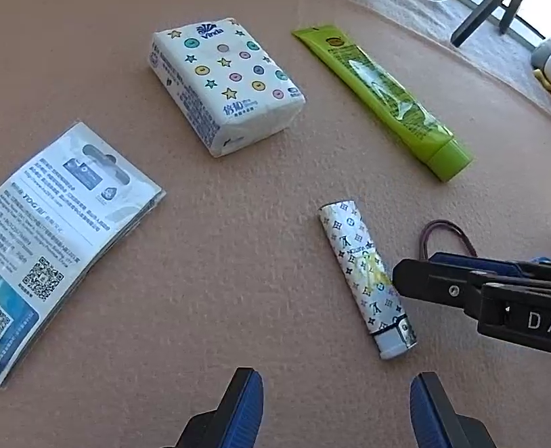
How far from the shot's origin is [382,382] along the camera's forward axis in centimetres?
18.0

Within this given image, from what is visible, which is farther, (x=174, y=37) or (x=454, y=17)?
(x=454, y=17)

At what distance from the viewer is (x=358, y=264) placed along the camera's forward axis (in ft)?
0.647

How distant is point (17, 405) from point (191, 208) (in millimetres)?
113

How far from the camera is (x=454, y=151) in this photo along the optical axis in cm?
24.7

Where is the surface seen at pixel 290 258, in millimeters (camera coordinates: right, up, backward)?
(7, -16, -194)

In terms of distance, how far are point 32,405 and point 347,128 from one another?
22.3cm

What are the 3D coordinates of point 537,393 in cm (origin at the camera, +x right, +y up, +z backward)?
(16.7, -10.7, -21.3)

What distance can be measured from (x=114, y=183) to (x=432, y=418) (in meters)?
0.151

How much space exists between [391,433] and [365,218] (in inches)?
4.46

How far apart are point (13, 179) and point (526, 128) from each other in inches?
17.28

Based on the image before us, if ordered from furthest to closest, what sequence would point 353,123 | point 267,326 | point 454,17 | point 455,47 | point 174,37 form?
point 454,17 → point 455,47 → point 353,123 → point 174,37 → point 267,326

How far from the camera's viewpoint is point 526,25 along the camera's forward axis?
0.524 m

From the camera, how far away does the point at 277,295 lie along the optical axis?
182 millimetres

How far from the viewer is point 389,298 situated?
0.635 feet

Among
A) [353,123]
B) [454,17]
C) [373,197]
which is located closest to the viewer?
[373,197]

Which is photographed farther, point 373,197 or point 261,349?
point 373,197

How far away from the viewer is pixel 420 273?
0.603ft

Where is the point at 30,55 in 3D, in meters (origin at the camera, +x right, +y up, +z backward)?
(-0.140, 0.097, -0.192)

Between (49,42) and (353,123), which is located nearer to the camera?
(49,42)

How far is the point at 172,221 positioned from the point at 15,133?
0.093 m

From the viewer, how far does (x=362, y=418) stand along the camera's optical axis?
0.550ft

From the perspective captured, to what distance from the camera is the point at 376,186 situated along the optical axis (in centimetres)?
23.7
